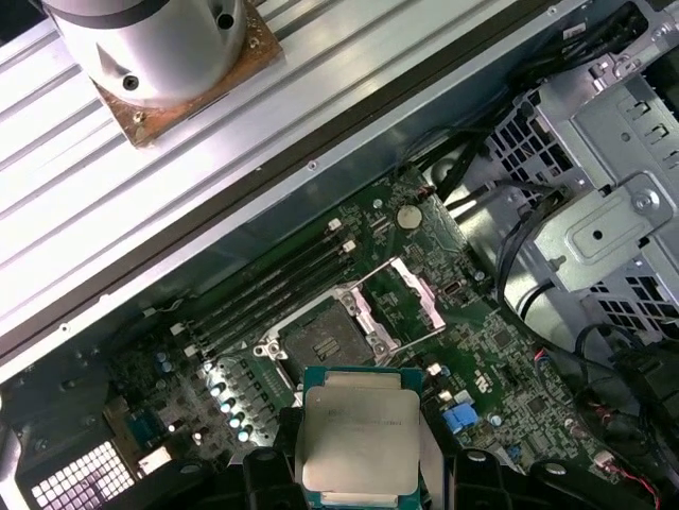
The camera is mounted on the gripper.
Q1. Estimate the distance between the camera and the spot at pixel (214, 122). Use cm. No need to be exact. Tell me briefly.
A1. Approximately 38 centimetres.

Q2. Estimate the distance between the camera and the spot at pixel (54, 232). Use cm. No need to be exact. Tell me briefly.
A2. Approximately 37 centimetres.

Q3. Estimate the distance between the camera and the spot at pixel (167, 64). Use cm. No need to be exact. Tell me briefly.
A3. Approximately 32 centimetres.

Q4. Estimate the distance between the camera and the spot at pixel (35, 150). Use cm. No need to be exact. Tell me briefly.
A4. Approximately 38 centimetres.

Q5. Estimate the distance between the camera and the spot at pixel (180, 117). Use cm. No need to be exact. Tell me briefly.
A5. Approximately 37 centimetres.

Q6. Estimate the distance between the camera and the spot at pixel (292, 309). Use cm. No need to be exact. Tell me briefly.
A6. Approximately 34 centimetres.

Q7. Estimate the camera's range to the spot at pixel (632, 425). Use cm. No need to be exact. Tell me briefly.
A7. About 32 centimetres.

Q8. In the actual world, the spot at pixel (632, 425) is how far from the spot at pixel (35, 150) (cm)? No need to be exact. Tell me briefly.
A8. Around 55 centimetres.

